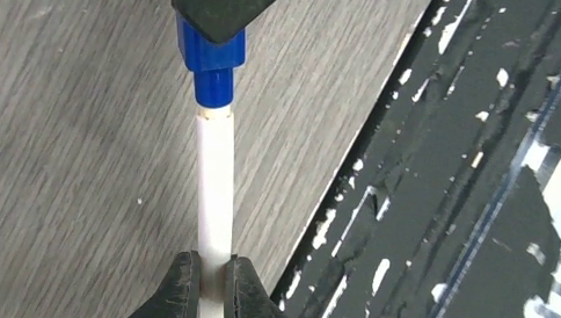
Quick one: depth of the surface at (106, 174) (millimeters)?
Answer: Maybe 158 millimeters.
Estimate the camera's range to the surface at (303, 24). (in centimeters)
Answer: It's about 17.9 centimeters away.
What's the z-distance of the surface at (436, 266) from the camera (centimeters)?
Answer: Depth: 20.1 centimeters.
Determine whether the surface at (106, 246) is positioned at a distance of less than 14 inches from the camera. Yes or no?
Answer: yes
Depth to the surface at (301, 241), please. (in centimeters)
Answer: It's about 18.3 centimeters away.
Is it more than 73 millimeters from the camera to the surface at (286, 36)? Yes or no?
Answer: yes
